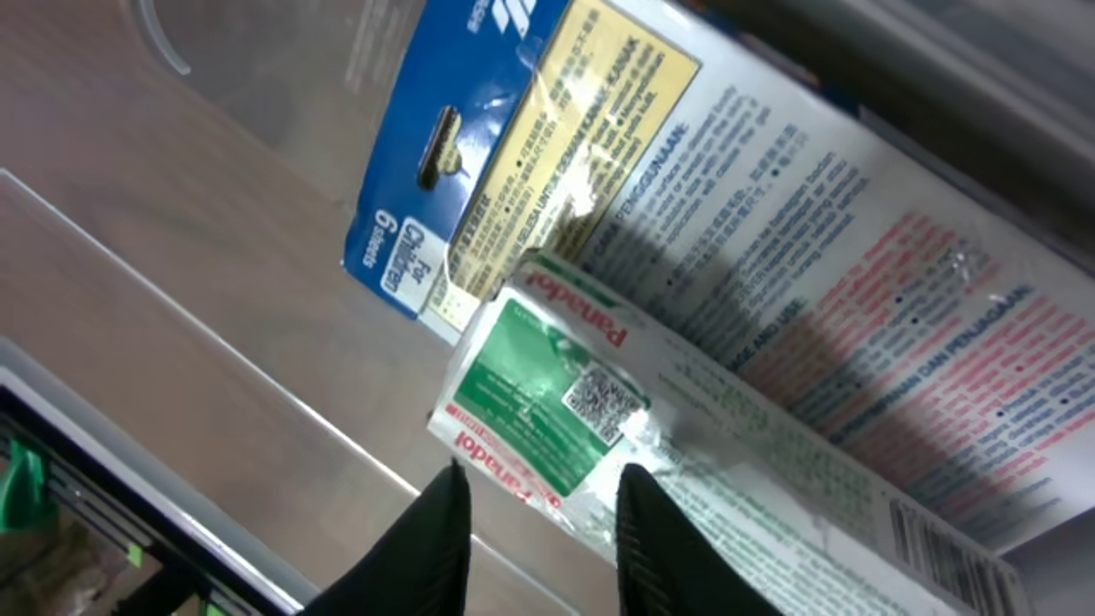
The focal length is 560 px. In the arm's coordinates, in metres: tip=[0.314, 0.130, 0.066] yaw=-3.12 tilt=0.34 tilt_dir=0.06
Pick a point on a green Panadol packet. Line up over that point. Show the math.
Green Panadol packet: at (539, 402)
Spot straight below the gripper: (575, 439)
Offset right in the image ~ -0.009 m
Offset up in the image ~ 0.006 m
Image right, in the arm's axes = (cos(yaw), sin(yaw)) = (cos(-3.12), sin(-3.12)) = (-1.000, -0.022)
Image up, in the arm's axes = (-sin(yaw), cos(yaw)) = (0.022, -1.000)
Move = offset right * image right + offset up * image up = -0.009 * (-1.000, -0.022) + 0.006 * (0.022, -1.000) = (0.009, -0.006) m
Target = tip + move = (0.314, 0.130) + (0.009, -0.006) = (0.323, 0.124) m
Distance to move = sqrt(0.009**2 + (-0.006)**2) = 0.011 m
Lined up before the move (within 0.02 m)? 0.011 < 0.02, so yes
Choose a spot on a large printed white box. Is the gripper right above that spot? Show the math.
Large printed white box: at (856, 343)
Spot straight below the gripper: (575, 439)
Offset right in the image ~ 0.049 m
Offset up in the image ~ 0.019 m
Image right, in the arm's axes = (cos(yaw), sin(yaw)) = (cos(-3.12), sin(-3.12)) = (-1.000, -0.022)
Image up, in the arm's axes = (-sin(yaw), cos(yaw)) = (0.022, -1.000)
Move = offset right * image right + offset up * image up = 0.049 * (-1.000, -0.022) + 0.019 * (0.022, -1.000) = (-0.049, -0.020) m
Target = tip + move = (0.314, 0.130) + (-0.049, -0.020) = (0.265, 0.110) m
Distance to move = sqrt((-0.049)**2 + (-0.020)**2) = 0.053 m
Lined up (within 0.02 m)? 0.053 >= 0.02, so no
